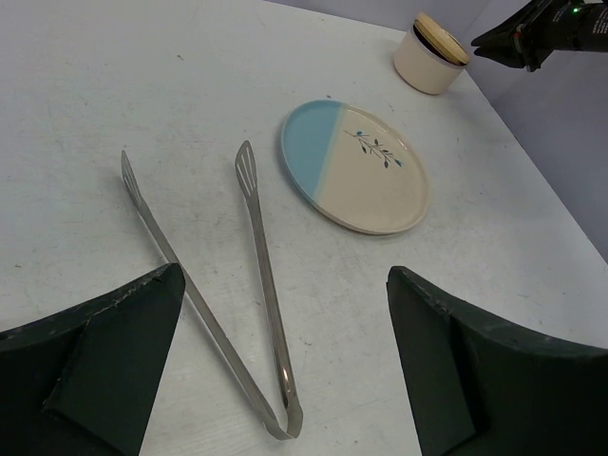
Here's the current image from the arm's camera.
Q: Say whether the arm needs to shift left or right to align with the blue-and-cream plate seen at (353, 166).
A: Right
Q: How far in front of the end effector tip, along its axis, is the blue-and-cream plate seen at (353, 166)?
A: 0.276 m
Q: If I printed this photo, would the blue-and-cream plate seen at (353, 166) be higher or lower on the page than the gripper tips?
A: Higher
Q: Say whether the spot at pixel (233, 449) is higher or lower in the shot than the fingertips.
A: Lower
